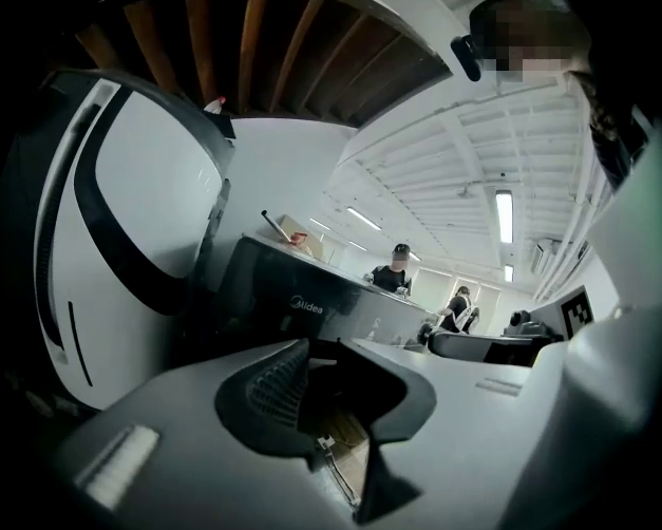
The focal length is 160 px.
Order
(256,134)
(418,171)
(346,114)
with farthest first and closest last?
(418,171) > (346,114) > (256,134)

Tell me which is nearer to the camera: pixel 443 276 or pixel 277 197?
pixel 277 197

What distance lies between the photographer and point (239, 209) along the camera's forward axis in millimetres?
1345

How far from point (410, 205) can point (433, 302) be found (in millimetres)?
4688

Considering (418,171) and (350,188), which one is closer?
(418,171)

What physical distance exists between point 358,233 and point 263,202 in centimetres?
478.9

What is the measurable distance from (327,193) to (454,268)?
5615 millimetres

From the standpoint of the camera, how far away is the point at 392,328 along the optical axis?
301mm

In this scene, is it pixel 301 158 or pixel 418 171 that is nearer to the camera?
pixel 301 158

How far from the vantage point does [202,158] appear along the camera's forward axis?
246 millimetres

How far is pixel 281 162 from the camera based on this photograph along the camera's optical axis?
4.574ft

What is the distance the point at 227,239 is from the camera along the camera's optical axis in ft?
4.467

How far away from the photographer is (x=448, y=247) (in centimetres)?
418.4

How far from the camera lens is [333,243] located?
634.6 cm

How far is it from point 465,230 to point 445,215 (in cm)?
67.1

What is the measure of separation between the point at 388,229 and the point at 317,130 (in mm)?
4023

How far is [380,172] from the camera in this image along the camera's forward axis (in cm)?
257.1

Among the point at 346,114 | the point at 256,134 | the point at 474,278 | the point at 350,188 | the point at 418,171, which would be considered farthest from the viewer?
the point at 474,278

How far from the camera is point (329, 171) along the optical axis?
1694 mm

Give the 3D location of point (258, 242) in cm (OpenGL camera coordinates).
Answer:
(-8.1, 2.5, -16.7)

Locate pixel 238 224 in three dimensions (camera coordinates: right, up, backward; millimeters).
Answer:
(-893, 392, -1378)

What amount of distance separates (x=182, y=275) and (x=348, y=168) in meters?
2.975

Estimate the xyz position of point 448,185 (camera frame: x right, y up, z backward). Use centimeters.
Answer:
(186.4, 125.7, -205.1)
